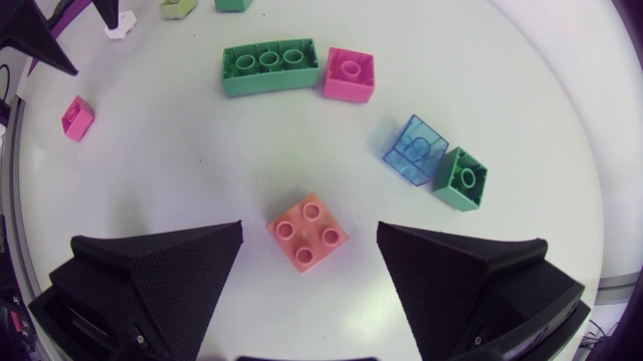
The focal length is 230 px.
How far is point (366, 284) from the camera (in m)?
0.12
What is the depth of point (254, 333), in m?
0.11
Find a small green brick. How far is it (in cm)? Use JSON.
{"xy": [461, 179], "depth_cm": 12.4}
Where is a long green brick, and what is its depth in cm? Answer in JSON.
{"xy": [268, 68], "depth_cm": 13.7}
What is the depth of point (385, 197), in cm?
13.8
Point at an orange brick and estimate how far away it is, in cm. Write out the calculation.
Location: (307, 233)
Edge pixels: (282, 251), (331, 214)
Span in pixels = √((331 - 282)² + (251 - 214)²) = 61 px
Actual span ≈ 3.0 cm
Depth = focal length × actual span / span in pixels = 230 × 3.0 / 61 = 11.3 cm
